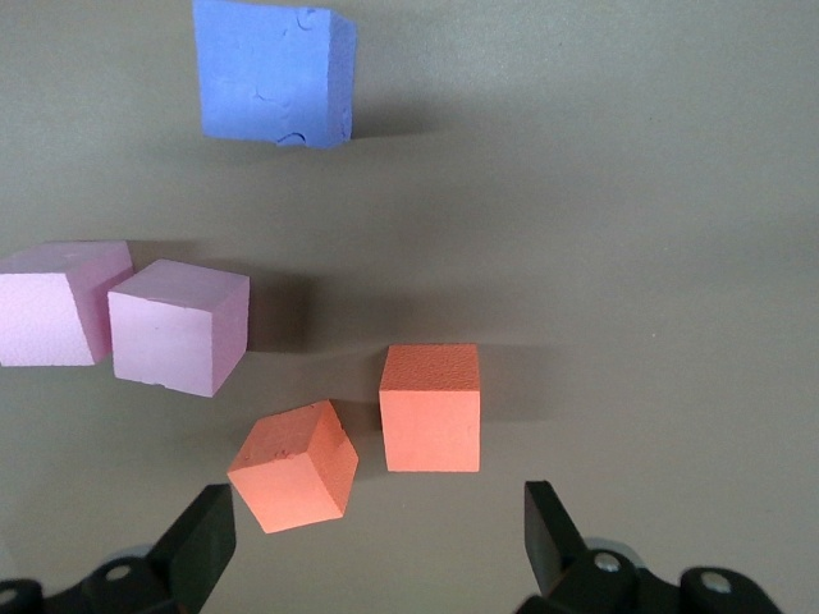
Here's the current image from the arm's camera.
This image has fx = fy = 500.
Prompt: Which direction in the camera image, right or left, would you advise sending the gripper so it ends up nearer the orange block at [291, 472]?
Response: Left

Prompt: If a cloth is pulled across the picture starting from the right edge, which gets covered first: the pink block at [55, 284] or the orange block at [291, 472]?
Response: The orange block

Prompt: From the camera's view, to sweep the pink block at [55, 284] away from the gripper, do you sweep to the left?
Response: Yes

